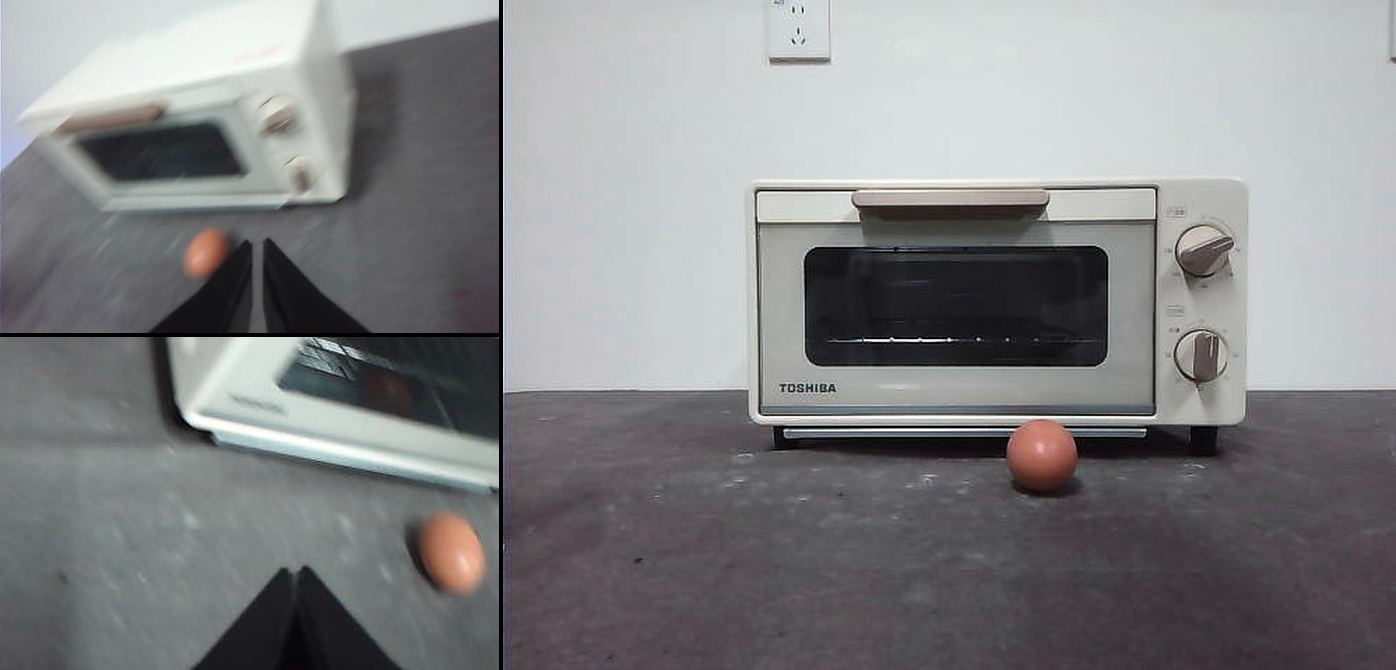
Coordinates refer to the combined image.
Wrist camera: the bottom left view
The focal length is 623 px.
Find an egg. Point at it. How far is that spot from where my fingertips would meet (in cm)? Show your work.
Where the fingertips would meet: pixel (301, 584), depth ≈ 12.3 cm
Egg: pixel (454, 554), depth ≈ 44.3 cm
Ahead = object depth − fingertip depth = 44.3 − 12.3 = 32.0 cm
Right of the fingertips ≈ 11.1 cm
Down from the fingertips ≈ 5.5 cm
Distance = √(ahead² + right² + down²) = √(32.0² + 11.1² + 5.5²) = 34.3 cm
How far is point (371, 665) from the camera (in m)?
0.082
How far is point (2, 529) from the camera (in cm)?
30.8
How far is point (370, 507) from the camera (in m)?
0.477
